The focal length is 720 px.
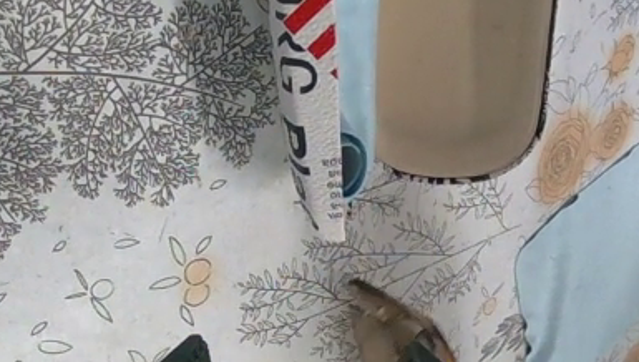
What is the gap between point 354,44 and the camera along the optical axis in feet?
0.672

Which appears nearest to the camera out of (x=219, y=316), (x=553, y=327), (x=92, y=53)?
(x=92, y=53)

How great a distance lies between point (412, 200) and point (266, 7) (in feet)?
0.335

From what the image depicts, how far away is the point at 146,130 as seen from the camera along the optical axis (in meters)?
0.198

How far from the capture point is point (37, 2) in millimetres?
171

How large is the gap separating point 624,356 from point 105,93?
0.405 m

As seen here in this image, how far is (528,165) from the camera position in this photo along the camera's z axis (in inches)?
12.67

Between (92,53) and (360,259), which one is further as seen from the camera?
(360,259)

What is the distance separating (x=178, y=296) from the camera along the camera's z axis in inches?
8.68

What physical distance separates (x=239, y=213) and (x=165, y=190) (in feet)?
0.093

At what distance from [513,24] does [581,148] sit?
0.148 m

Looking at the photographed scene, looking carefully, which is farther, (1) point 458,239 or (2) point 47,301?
(1) point 458,239

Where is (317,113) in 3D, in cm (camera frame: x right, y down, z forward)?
(0.0, -1.5, 17.1)

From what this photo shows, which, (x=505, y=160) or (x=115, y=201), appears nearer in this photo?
(x=115, y=201)

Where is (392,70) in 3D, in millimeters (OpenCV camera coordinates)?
(23, -34, 232)

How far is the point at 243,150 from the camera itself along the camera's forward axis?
0.220m

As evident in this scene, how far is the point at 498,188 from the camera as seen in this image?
31.3cm

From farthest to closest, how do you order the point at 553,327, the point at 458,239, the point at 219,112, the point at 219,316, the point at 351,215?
the point at 553,327, the point at 458,239, the point at 351,215, the point at 219,316, the point at 219,112

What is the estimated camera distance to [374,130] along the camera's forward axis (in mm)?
230

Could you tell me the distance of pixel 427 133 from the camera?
9.40 inches

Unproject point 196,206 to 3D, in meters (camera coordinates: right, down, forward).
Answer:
(-0.037, 0.008, 0.215)

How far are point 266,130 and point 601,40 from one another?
185 mm

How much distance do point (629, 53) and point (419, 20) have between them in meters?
0.168
